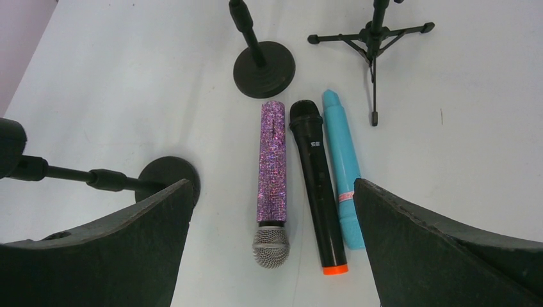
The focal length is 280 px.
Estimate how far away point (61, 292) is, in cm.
6.0
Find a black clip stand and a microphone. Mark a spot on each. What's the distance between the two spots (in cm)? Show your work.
Black clip stand: at (264, 67), depth: about 46.8 cm
Microphone: at (270, 242), depth: about 34.7 cm
Difference across the image: about 26.0 cm
Depth difference = 46.8 - 34.7 = 12.1 cm
Straight-line distance = sqrt(difference across the image^2 + depth difference^2) = sqrt(26.0^2 + 12.1^2) = 28.7 cm
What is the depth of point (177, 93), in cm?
51.2
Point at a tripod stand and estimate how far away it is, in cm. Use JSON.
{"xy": [374, 33], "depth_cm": 38.0}
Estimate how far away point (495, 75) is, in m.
0.400
